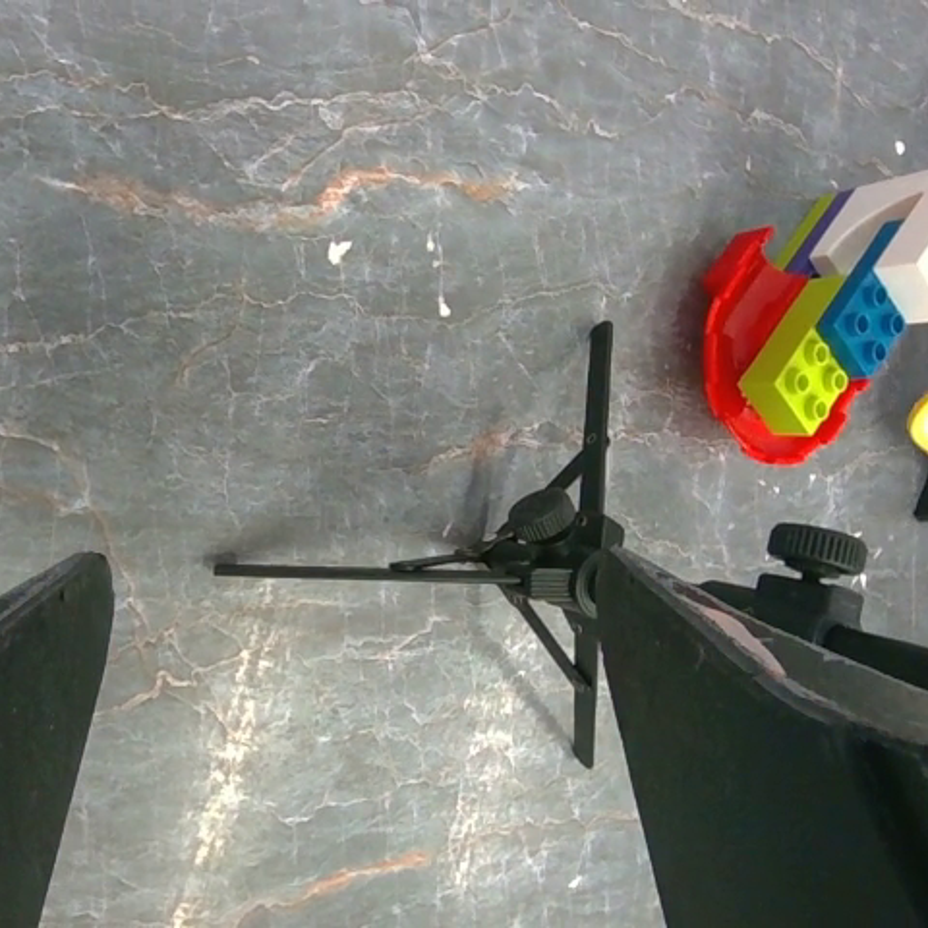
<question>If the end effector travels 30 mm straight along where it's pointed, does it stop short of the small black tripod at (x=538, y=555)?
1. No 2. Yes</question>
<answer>2</answer>
